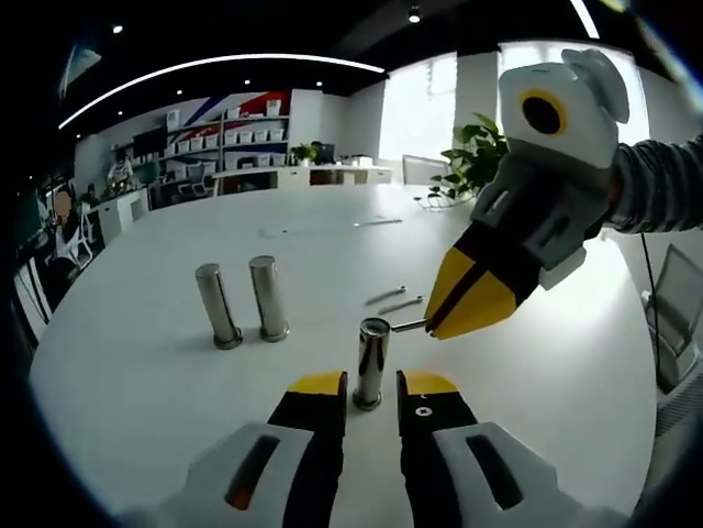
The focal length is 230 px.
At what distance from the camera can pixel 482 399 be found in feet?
0.418

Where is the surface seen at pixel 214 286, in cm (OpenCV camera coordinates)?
(-10.2, 1.2, 13.2)

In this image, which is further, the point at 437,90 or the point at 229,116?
the point at 229,116

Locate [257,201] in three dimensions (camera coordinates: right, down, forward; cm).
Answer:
(-33.2, -20.5, 63.6)

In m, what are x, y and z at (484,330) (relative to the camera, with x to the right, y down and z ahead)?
(0.112, 0.058, 0.195)

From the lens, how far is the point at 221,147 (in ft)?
11.513

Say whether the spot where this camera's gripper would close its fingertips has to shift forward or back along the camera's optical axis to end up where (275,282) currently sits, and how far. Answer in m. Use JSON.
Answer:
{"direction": "forward", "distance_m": 0.036}

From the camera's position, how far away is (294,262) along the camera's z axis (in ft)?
0.952

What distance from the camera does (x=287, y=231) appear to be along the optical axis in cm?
39.7

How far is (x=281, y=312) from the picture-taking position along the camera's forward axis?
6.56 inches

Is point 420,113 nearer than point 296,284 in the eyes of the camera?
No

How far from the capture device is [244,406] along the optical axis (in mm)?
111

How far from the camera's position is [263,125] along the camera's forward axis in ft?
12.838

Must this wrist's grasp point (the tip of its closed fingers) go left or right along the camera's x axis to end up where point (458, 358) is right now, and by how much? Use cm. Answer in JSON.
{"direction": "right", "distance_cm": 6.9}

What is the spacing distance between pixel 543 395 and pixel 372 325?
153 millimetres

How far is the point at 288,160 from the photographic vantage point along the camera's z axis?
170.19 inches

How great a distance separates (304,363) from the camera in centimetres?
15.2

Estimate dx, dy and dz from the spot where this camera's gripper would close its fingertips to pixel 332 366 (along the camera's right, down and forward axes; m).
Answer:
(-0.028, 0.010, 0.037)

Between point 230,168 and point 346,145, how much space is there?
8.854ft

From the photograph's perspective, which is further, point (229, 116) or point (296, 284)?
point (229, 116)

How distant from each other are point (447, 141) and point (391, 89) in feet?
5.913

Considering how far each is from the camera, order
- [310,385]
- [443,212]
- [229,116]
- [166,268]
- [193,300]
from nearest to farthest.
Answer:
[310,385] → [193,300] → [166,268] → [443,212] → [229,116]

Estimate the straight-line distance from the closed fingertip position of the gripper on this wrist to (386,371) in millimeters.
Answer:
40

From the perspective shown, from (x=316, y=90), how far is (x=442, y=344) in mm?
5852

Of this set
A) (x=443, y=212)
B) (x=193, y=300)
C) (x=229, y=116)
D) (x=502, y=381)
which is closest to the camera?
(x=502, y=381)

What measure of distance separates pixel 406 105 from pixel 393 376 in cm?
415.1

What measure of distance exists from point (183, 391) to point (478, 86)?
3.195 meters
